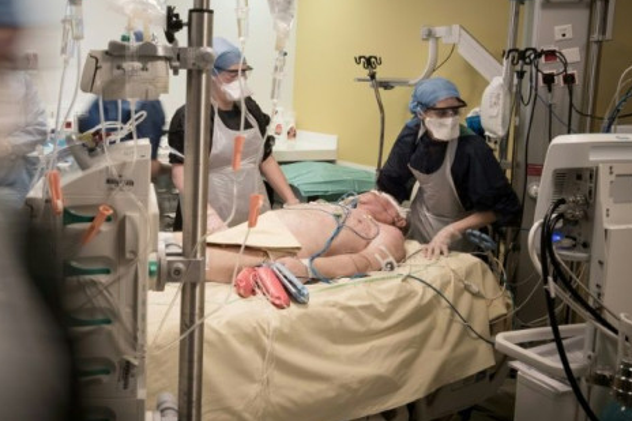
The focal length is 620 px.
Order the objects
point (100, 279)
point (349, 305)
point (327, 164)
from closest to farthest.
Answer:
point (100, 279)
point (349, 305)
point (327, 164)

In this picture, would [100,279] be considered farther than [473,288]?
No

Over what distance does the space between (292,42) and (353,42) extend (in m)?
0.81

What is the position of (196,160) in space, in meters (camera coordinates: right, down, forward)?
(-0.24, -0.10, 1.21)

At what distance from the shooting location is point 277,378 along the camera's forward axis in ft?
6.07

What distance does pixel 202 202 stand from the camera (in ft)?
4.09

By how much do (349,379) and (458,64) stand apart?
104 inches

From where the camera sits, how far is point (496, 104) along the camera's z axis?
10.1ft

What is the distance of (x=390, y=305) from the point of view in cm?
214

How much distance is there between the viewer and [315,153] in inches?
188

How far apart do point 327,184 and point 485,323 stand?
1796 mm

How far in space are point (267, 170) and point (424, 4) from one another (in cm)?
188

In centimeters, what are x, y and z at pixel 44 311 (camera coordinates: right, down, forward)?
(-41, 15, 91)

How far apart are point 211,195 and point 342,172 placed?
5.67 feet

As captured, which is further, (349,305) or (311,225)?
(311,225)

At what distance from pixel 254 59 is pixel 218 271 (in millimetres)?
3286

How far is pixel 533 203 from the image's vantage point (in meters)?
3.16

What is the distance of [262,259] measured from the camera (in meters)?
2.19

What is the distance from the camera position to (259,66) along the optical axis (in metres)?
5.10

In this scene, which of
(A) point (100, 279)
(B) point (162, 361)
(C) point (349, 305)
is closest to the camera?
(A) point (100, 279)

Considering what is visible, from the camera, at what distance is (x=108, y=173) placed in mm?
1178

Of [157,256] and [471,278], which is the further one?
[471,278]

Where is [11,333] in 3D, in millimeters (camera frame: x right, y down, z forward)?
(-393, 159, 768)
